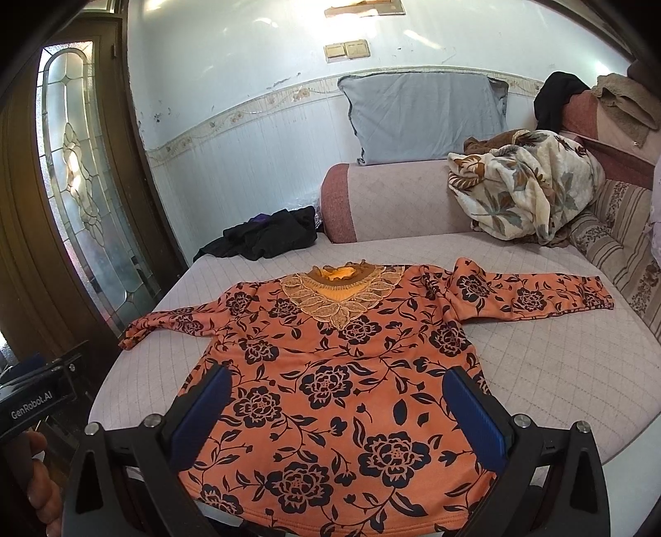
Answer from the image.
Measured from the camera, the spot at (376, 282) is 0.528 meters away.
Measured from the camera, the spot at (327, 414) is 0.292 meters away.
Measured from the camera, the spot at (429, 303) is 0.441 meters away.
Measured from the camera, the spot at (129, 369) is 0.426 meters away.
Measured from the camera, the spot at (441, 485) is 0.191 meters away.
Measured from the camera, the spot at (367, 449) is 0.245 meters away.
